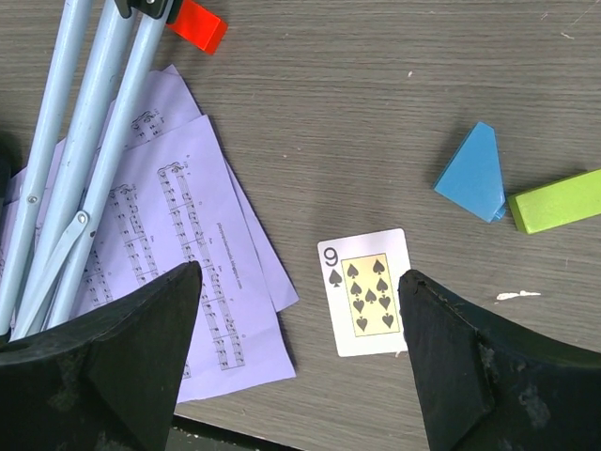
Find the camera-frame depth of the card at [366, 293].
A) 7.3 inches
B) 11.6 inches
B
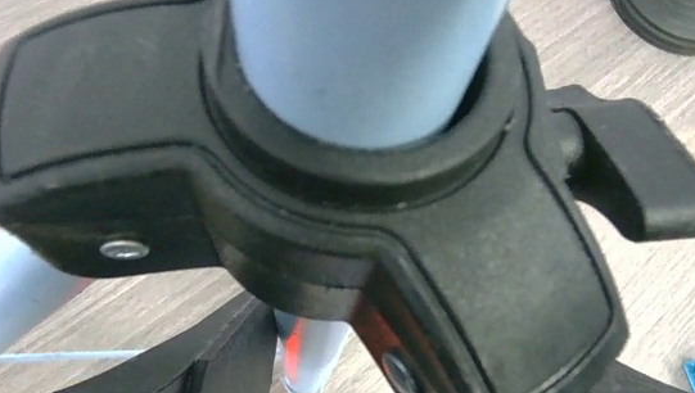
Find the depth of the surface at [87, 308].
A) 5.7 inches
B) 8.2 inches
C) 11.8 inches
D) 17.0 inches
C
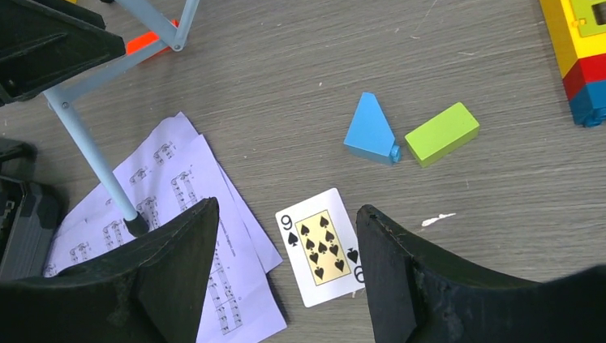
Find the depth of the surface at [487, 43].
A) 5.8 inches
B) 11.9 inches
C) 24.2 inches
B
